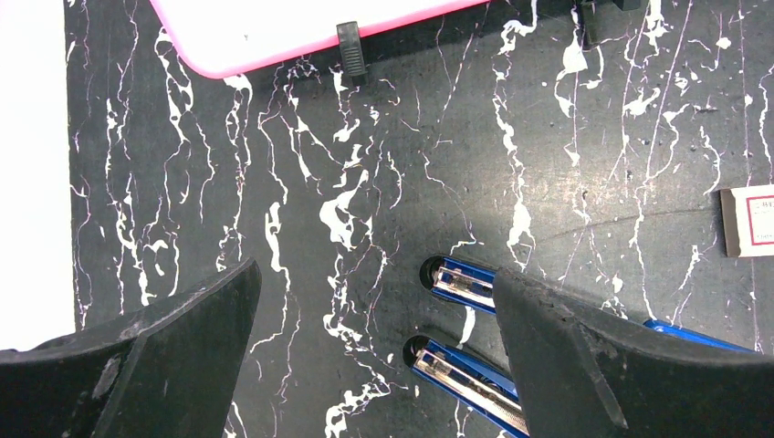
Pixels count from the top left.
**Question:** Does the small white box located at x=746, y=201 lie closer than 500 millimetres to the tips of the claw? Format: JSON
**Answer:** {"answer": true}

